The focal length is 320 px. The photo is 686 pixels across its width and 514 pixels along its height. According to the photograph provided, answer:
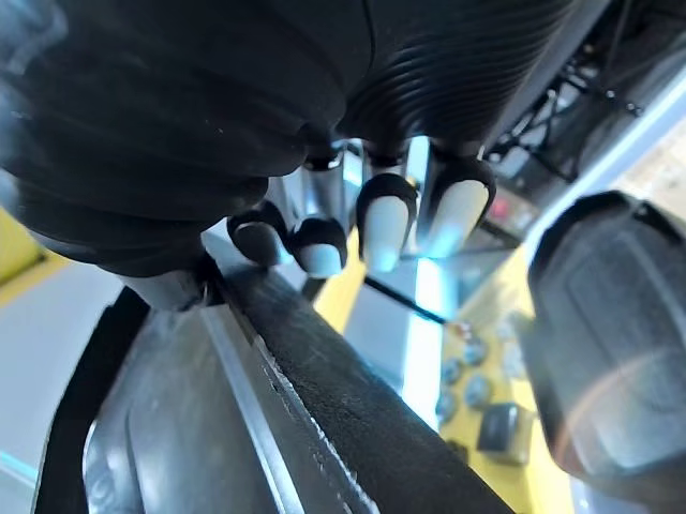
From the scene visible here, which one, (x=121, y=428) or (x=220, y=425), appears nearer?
(x=220, y=425)

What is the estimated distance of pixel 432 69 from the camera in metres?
0.063

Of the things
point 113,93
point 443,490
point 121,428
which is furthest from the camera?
point 121,428

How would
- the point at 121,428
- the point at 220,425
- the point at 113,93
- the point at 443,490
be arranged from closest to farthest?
the point at 113,93 < the point at 443,490 < the point at 220,425 < the point at 121,428

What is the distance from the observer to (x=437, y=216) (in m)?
0.105

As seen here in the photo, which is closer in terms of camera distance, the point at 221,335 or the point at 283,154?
the point at 283,154

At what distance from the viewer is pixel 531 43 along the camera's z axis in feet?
0.196

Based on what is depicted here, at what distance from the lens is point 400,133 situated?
8.7 centimetres

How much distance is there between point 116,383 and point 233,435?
0.106 meters

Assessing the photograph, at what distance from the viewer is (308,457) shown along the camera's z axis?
0.073 meters

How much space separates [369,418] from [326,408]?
0.037ft

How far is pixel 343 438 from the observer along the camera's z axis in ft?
0.203

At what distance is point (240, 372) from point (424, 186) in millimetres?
80

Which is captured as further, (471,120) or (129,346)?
(129,346)

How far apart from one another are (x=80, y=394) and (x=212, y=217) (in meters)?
0.161

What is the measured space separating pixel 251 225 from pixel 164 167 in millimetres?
49

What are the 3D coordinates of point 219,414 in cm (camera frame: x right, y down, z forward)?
(-3.6, 4.5, 10.0)

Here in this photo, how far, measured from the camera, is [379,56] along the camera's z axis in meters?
0.057

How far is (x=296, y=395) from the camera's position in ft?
0.230

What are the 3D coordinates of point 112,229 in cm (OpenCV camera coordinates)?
(-4.3, -0.8, 6.3)

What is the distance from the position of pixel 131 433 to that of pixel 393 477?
129 mm

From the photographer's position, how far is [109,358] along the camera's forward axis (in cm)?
17.1

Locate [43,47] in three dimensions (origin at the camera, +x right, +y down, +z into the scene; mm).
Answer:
(-36, -27, 39)
